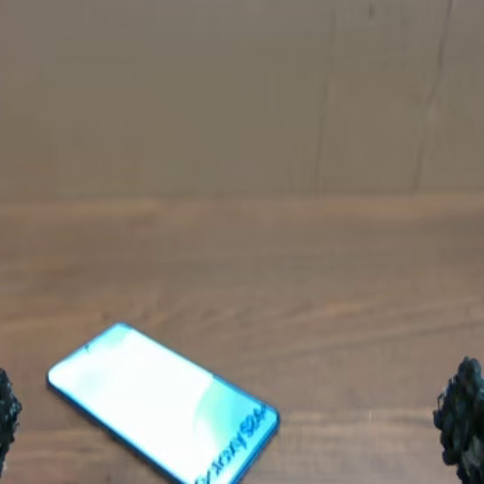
What vertical correction in the tool frame aligns the tool tip with the phone at pixel (186,420)?
Down: 16.3 centimeters.

Still short of the phone at pixel (186,420) after the jaws advance 9 centimeters straight ahead?
Yes.

Do I correct left or right to get aligned with the phone at pixel (186,420)?
Left.

